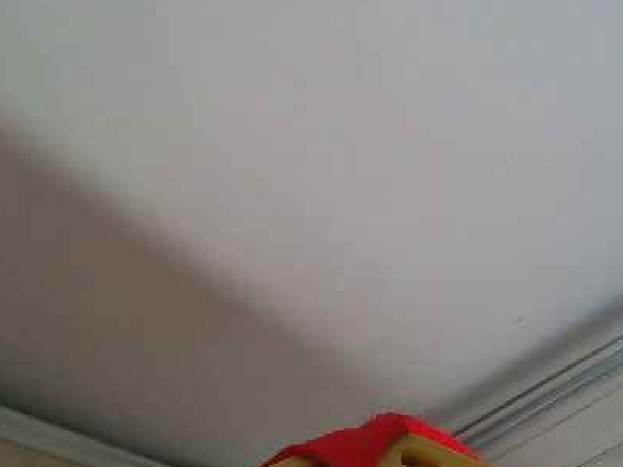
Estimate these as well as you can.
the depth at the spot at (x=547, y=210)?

approx. 0.815 m

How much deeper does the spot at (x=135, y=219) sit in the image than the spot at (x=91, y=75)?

approx. 0.111 m

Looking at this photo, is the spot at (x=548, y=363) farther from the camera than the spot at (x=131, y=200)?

yes

